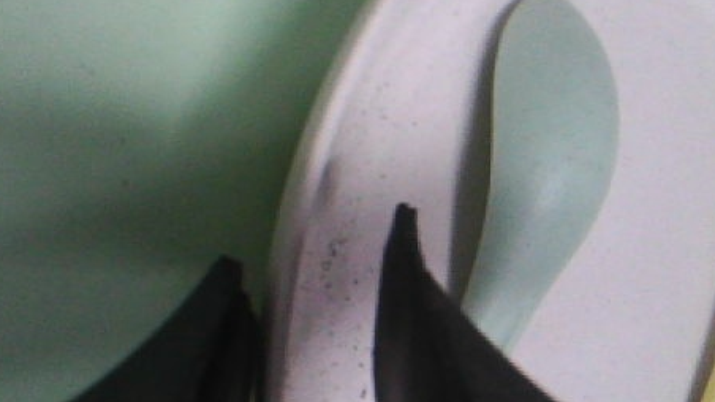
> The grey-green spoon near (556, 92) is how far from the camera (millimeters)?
Its depth is about 163 millimeters.
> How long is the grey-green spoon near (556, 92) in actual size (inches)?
close to 2.8 inches
